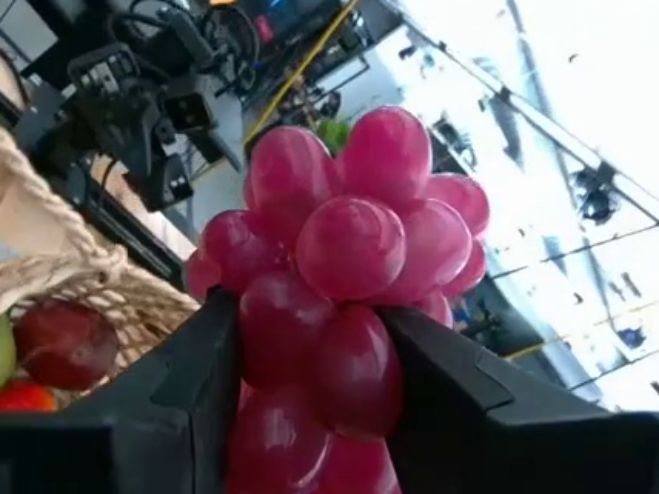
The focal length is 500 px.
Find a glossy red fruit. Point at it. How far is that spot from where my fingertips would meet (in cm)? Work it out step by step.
Where the fingertips would meet: pixel (309, 305), depth ≈ 10.9 cm
Glossy red fruit: pixel (285, 311), depth ≈ 9.1 cm
Forward = object depth - fingertip depth = 9.1 - 10.9 = -1.8 cm
Right of the fingertips ≈ -0.6 cm
Down from the fingertips ≈ -0.2 cm
Distance = sqrt(forward^2 + right^2 + down^2) = sqrt((-1.8)^2 + (-0.6)^2 + (-0.2)^2) = 1.9 cm
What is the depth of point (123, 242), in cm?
75.4
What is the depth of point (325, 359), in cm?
8.7
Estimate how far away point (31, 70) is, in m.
0.78
